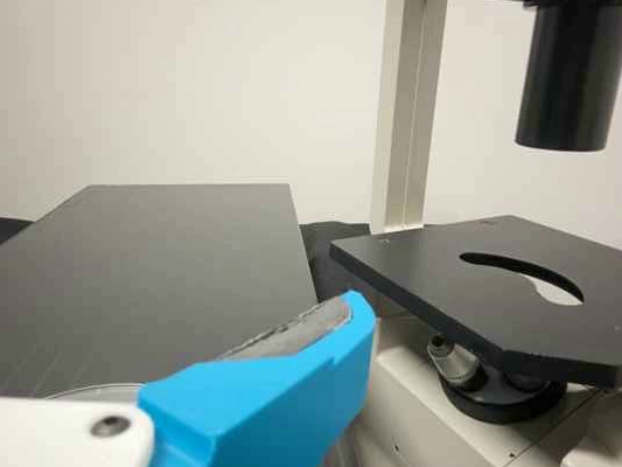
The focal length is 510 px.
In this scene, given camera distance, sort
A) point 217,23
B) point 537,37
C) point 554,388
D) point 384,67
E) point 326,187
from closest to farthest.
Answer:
point 537,37 → point 554,388 → point 384,67 → point 217,23 → point 326,187

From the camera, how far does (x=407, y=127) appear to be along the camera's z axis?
39.4 centimetres

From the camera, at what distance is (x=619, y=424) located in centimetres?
24.5

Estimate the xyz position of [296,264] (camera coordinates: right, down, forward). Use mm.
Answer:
(-10, 23, 377)

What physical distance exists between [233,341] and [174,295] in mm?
71

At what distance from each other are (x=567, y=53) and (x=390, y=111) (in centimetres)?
14.4

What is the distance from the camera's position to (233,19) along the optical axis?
853mm

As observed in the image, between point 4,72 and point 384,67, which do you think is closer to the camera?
point 384,67

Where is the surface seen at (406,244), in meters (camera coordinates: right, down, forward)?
(0.066, 0.008, 0.351)

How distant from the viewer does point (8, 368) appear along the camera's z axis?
0.807 feet

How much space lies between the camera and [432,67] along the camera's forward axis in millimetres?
388

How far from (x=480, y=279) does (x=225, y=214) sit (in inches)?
10.81

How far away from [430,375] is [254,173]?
648 mm

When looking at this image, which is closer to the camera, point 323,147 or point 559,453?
point 559,453

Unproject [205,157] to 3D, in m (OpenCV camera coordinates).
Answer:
(-0.193, -0.140, 0.928)

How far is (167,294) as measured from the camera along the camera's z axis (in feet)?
1.066

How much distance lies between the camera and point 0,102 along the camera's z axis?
914 mm

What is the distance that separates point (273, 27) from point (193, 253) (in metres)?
0.585

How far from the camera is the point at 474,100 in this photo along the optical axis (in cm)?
91.9

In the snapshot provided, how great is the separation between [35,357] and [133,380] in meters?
0.058

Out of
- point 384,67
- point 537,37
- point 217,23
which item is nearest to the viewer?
point 537,37

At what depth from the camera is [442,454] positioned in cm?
31.9

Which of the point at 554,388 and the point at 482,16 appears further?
the point at 482,16
